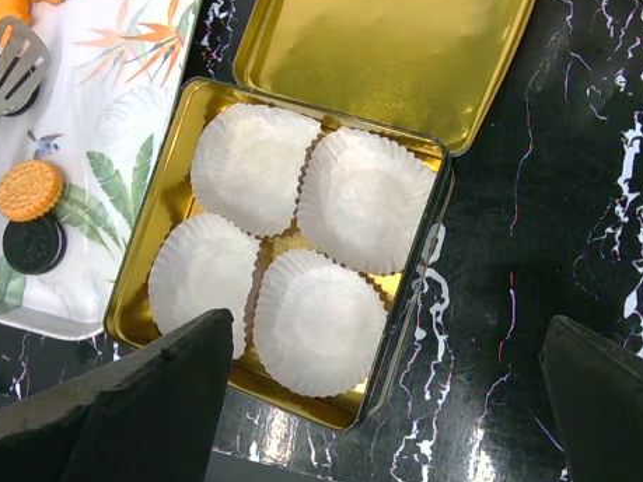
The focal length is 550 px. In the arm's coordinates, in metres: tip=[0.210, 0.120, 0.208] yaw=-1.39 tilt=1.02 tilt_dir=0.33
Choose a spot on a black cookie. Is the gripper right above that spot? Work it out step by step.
Black cookie: at (32, 243)
Where the gripper would land: (459, 326)
Gap right in the picture: about -0.298 m
Gap up in the picture: about 0.060 m
Picture right, in the arm's axes = (cos(yaw), sin(yaw)) = (cos(-1.39), sin(-1.39)) = (0.180, -0.984)
Picture up, in the arm's axes = (-sin(yaw), cos(yaw)) = (0.984, 0.180)
Move = gap right * picture right + gap up * picture up = -0.298 * (0.180, -0.984) + 0.060 * (0.984, 0.180) = (0.005, 0.304) m
New position = tip + move = (0.210, 0.120) + (0.005, 0.304) = (0.215, 0.424) m
Length of the move = sqrt(0.005^2 + 0.304^2) = 0.304 m
Lined up (within 0.02 m)? 0.304 >= 0.02, so no
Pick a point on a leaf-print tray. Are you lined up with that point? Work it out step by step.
Leaf-print tray: at (119, 38)
Where the gripper would land: (459, 326)
Gap right in the picture: about -0.244 m
Gap up in the picture: about 0.211 m
Picture right, in the arm's axes = (cos(yaw), sin(yaw)) = (cos(-1.39), sin(-1.39)) = (0.180, -0.984)
Picture up, in the arm's axes = (-sin(yaw), cos(yaw)) = (0.984, 0.180)
Move = gap right * picture right + gap up * picture up = -0.244 * (0.180, -0.984) + 0.211 * (0.984, 0.180) = (0.164, 0.278) m
New position = tip + move = (0.210, 0.120) + (0.164, 0.278) = (0.374, 0.398) m
Length of the move = sqrt(0.164^2 + 0.278^2) = 0.323 m
Lined up (within 0.02 m)? 0.323 >= 0.02, so no
